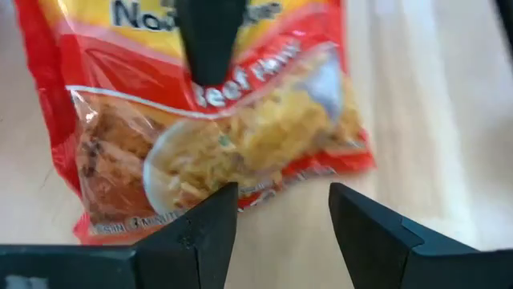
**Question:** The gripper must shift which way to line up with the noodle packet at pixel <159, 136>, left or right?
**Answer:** left

